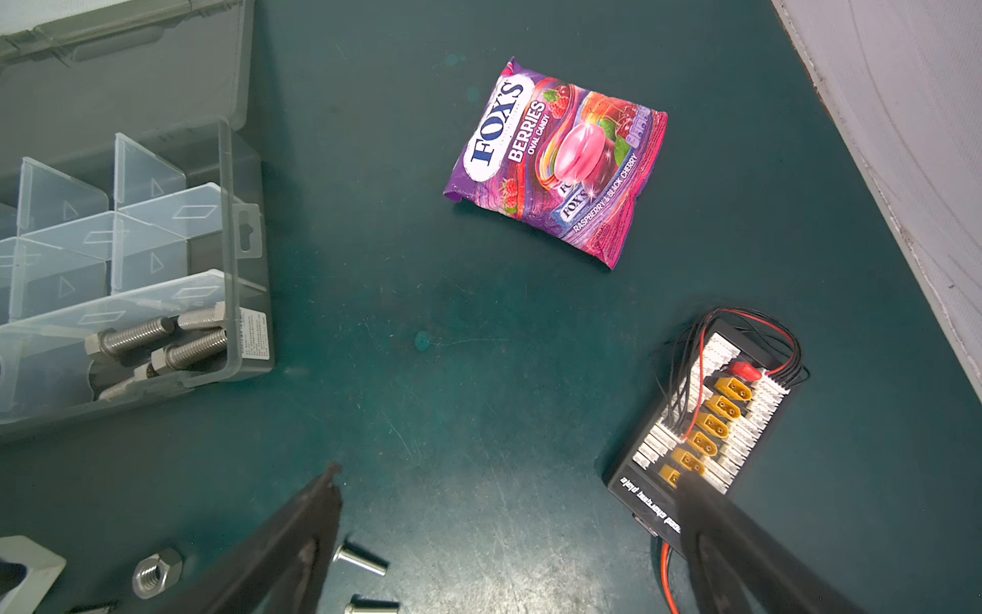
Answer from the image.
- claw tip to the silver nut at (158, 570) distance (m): 0.307
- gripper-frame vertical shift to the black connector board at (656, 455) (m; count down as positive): 0.106
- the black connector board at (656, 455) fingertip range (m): 0.178
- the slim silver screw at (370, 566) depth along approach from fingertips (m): 0.075
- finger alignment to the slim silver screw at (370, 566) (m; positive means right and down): [-0.094, 0.176]
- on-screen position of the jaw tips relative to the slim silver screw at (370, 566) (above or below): above
